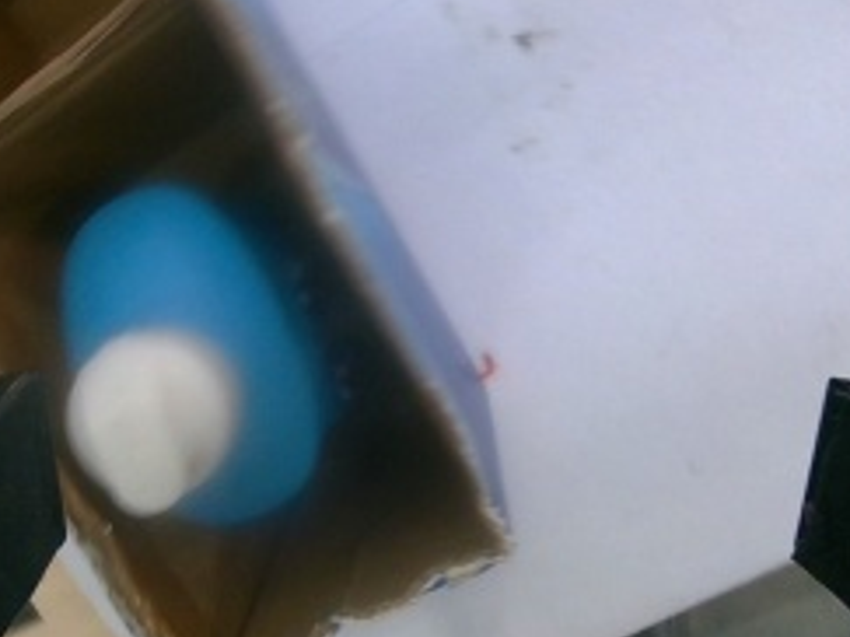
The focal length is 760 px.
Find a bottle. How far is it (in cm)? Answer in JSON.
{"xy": [204, 358], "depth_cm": 15.2}
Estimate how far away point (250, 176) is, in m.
0.310
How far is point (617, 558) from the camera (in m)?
0.345
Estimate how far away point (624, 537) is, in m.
0.343
